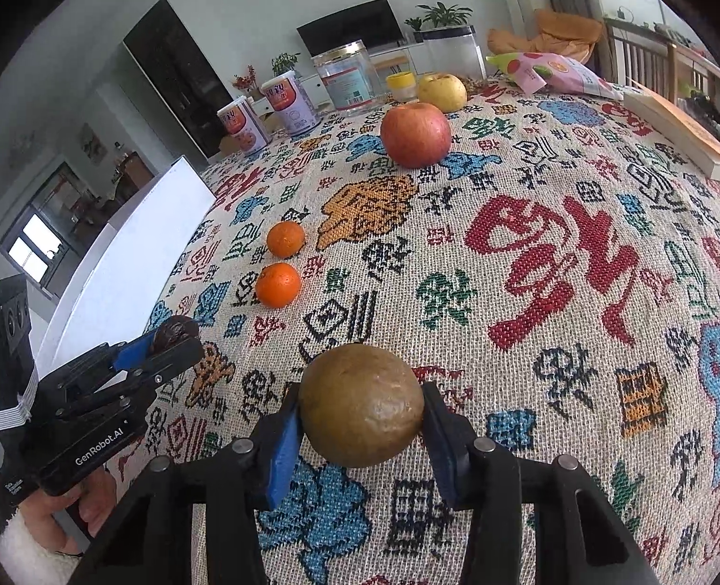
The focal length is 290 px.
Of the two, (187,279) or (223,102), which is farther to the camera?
(223,102)

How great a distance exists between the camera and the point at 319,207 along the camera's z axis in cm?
27.3

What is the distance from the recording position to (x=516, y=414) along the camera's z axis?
110 mm

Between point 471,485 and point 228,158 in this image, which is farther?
point 228,158

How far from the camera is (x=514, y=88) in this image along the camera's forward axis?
323 mm

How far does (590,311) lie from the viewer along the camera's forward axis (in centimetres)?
12.0

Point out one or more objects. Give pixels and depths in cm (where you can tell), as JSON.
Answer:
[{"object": "snack bag", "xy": [555, 71]}, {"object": "dark fruit", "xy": [172, 332], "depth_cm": 16.9}, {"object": "round brown fruit", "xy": [361, 405], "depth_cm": 8.7}]

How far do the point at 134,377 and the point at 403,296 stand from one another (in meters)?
0.164

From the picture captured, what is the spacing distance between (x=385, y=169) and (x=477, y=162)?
0.295 ft

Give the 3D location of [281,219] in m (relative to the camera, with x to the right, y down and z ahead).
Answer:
(-0.080, -0.076, 0.285)

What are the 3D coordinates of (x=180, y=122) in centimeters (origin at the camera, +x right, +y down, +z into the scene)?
(-212.7, -208.4, 255.8)

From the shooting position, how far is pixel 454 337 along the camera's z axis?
0.144 m

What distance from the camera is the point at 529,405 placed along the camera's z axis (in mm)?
110

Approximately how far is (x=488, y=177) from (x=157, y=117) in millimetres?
4799

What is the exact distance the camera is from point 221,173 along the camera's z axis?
20.57 inches

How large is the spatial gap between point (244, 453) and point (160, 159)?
4.862 m

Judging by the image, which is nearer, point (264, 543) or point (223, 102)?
point (264, 543)

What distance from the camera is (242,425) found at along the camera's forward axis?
15.9 centimetres
